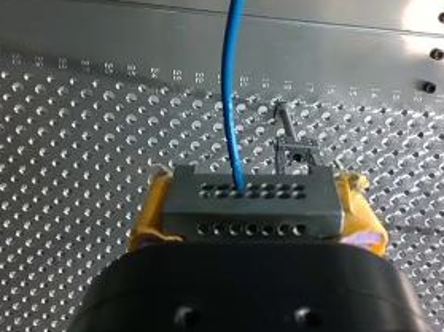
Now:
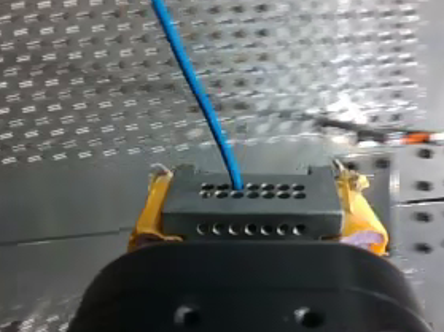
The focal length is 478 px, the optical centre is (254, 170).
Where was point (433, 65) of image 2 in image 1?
out of view
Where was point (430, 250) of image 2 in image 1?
out of view
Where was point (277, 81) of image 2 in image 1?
out of view
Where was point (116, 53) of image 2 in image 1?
out of view
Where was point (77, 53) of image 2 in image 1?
out of view
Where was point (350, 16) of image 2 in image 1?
out of view
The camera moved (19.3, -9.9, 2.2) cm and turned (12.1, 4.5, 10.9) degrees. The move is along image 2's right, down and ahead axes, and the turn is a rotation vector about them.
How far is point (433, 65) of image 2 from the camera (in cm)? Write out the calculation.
Same point in image 1: out of view, so can't triangulate
Estimated depth ≈ 44.3 cm
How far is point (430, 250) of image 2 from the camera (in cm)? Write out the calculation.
Same point in image 1: out of view, so can't triangulate
Estimated depth ≈ 47.4 cm
